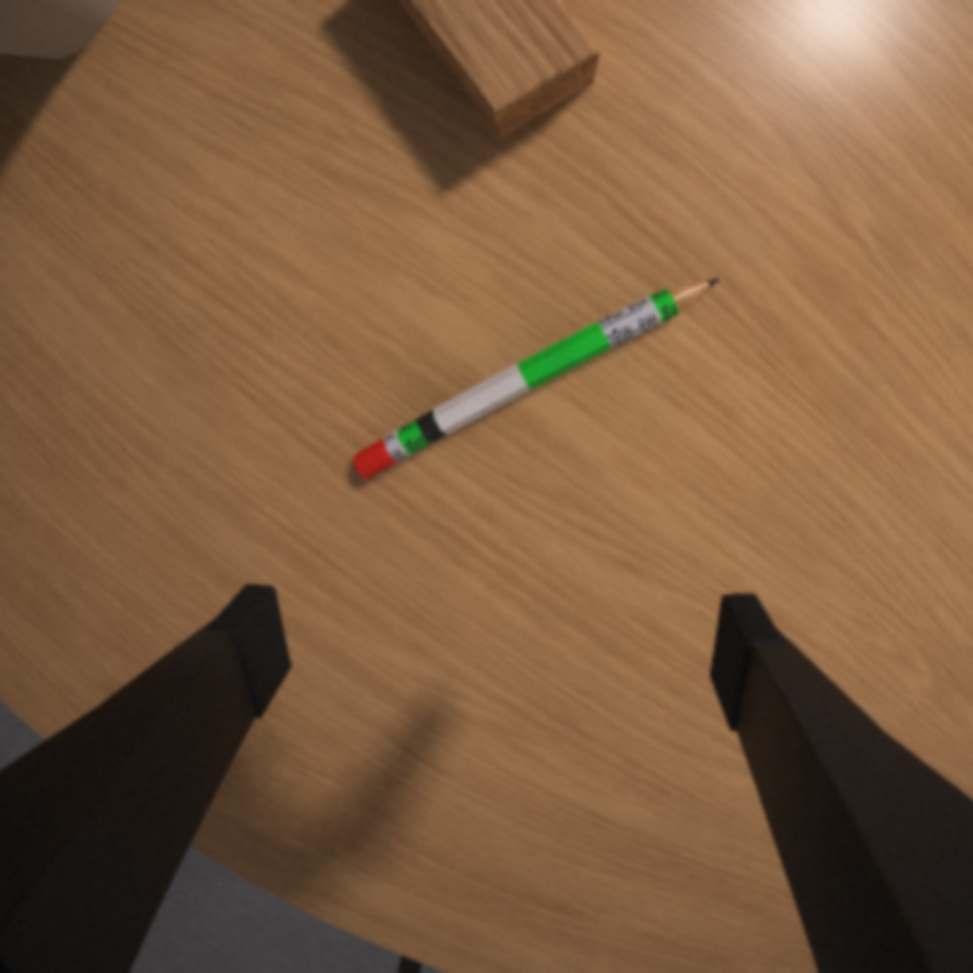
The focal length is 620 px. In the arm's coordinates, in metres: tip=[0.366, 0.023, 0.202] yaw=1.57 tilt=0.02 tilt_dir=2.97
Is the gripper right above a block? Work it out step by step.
Block: pixel (509, 53)
Going straight down, the gripper lands at: (521, 461)
Error right in the picture ≈ -0.005 m
Error up in the picture ≈ 0.138 m
Picture right, in the arm's axes = (cos(yaw), sin(yaw)) = (cos(1.57), sin(1.57)) = (0.001, 1.000)
Picture up, in the arm's axes = (-sin(yaw), cos(yaw)) = (-1.000, 0.001)
Move = error right · picture right + error up · picture up = -0.005 · (0.001, 1.000) + 0.138 · (-1.000, 0.001) = (-0.138, -0.005) m
Goal = tip + move = (0.366, 0.023) + (-0.138, -0.005) = (0.228, 0.018) m
Distance to move = √((-0.138)² + (-0.005)²) = 0.138 m
Lined up (within 0.02 m)? 0.138 ≥ 0.02, so no
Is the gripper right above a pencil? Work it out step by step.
Pencil: pixel (528, 376)
Going straight down, the gripper lands at: (521, 461)
Error right in the picture ≈ 0.002 m
Error up in the picture ≈ 0.033 m
Picture right, in the arm's axes = (cos(yaw), sin(yaw)) = (cos(1.57), sin(1.57)) = (0.001, 1.000)
Picture up, in the arm's axes = (-sin(yaw), cos(yaw)) = (-1.000, 0.001)
Move = error right · picture right + error up · picture up = 0.002 · (0.001, 1.000) + 0.033 · (-1.000, 0.001) = (-0.033, 0.002) m
Goal = tip + move = (0.366, 0.023) + (-0.033, 0.002) = (0.333, 0.025) m
Distance to move = √((-0.033)² + 0.002²) = 0.033 m
Lined up (within 0.02 m)? 0.033 ≥ 0.02, so no
